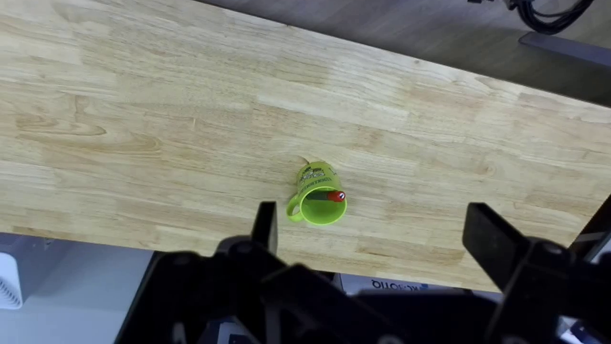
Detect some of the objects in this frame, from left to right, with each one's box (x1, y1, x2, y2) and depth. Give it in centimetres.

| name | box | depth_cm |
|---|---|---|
| white plastic box | [0, 233, 72, 310] | 106.0 |
| green mug | [286, 161, 347, 225] | 64.5 |
| red and black marker | [306, 191, 345, 202] | 60.7 |

